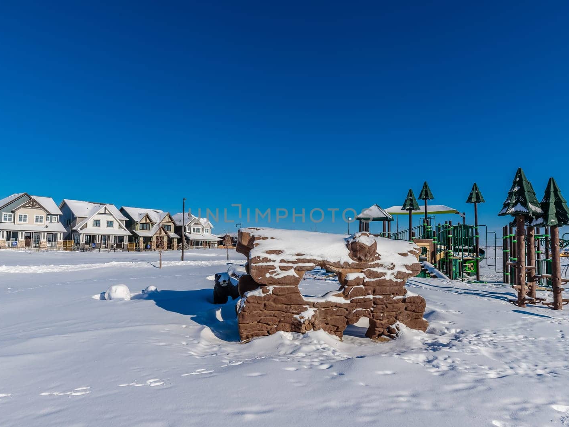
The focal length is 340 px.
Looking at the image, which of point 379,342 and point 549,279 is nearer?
point 379,342

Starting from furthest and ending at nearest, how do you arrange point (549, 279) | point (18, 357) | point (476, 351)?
point (549, 279), point (476, 351), point (18, 357)

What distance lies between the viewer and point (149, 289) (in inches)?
433

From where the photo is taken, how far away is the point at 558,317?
28.8 feet

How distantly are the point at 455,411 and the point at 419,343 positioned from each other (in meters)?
2.93

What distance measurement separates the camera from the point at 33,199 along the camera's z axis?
4229cm

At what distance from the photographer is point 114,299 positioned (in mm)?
9835

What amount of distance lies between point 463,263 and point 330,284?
919 cm

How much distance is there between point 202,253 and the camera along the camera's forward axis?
43.2 meters

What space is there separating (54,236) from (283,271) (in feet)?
158

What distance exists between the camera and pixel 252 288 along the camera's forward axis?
26.8ft

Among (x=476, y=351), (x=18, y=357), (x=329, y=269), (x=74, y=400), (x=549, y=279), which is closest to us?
(x=74, y=400)

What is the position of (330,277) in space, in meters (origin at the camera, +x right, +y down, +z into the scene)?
(2.32, 3.26, 17.62)

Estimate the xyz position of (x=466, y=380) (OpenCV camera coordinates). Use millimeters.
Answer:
(2271, 2082, 4328)

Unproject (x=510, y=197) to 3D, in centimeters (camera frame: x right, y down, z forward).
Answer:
(799, -56, 1233)

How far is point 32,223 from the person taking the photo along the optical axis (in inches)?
1674

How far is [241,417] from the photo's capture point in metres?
3.19

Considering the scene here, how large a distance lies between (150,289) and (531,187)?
13391 mm

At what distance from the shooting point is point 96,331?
6152 millimetres

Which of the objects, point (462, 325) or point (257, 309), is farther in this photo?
point (462, 325)

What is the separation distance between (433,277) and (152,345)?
1680 centimetres

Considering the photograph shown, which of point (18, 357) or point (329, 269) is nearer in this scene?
point (18, 357)

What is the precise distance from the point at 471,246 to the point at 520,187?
9.22 m
